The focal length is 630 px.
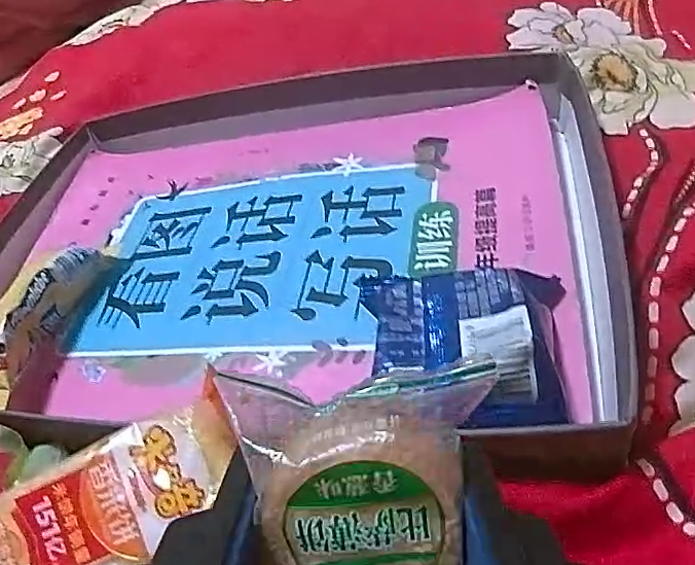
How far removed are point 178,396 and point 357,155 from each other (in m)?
0.156

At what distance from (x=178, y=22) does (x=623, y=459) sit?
56.2 centimetres

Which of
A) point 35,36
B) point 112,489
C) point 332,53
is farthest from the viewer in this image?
point 35,36

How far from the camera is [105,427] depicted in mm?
189

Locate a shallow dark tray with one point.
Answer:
[617, 301]

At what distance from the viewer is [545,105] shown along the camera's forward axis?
0.975 feet

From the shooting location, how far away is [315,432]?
0.324 feet

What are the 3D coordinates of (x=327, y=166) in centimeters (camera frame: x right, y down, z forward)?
(-1.0, -5.9, 31.8)

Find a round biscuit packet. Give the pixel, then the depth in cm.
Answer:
[360, 506], 9.5 cm

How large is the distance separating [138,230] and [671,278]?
0.258 meters

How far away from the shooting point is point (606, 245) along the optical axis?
21.2cm

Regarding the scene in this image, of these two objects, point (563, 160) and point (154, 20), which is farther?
point (154, 20)

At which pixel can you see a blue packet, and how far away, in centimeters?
(473, 331), 18.6 centimeters

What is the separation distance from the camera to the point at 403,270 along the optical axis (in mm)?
251

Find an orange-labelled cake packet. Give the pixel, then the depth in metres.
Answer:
[82, 527], 0.143 metres

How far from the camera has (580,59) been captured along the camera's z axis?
32.8 centimetres

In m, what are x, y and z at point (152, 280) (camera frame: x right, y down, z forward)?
(-0.091, -0.001, 0.286)

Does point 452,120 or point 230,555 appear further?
point 452,120

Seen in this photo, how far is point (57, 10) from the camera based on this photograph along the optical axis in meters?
0.751

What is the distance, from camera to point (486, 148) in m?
0.294

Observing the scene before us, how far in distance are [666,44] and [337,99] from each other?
0.210 m
